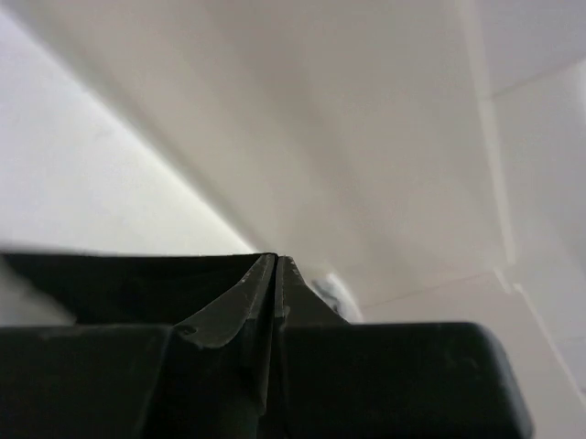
I'd like the distance from the camera to pixel x=390, y=91. Answer in centimetres. Just the number.
58.7

I'd like the distance from the camera to pixel x=501, y=256. Answer in centimetres. Just the number.
92.0

I'd like the distance from the camera to pixel x=407, y=203. Answer in centimetres. Just the number.
77.8

I'd like the distance from the camera to pixel x=41, y=370. Answer in centimetres. Just the number.
3.2

I'd like the distance from the camera to pixel x=285, y=21. Answer in centimetres. Just the number.
50.8

I'd like the distance from the camera to pixel x=383, y=278. Answer in centimetres. Just the number.
98.8

What's the distance from my viewpoint to pixel x=88, y=236? Answer in centimetres. Just the number.
44.8

Could you work out the distance between pixel x=501, y=256 and pixel x=407, y=203? Answer in centimetres. Just the number.
35.1

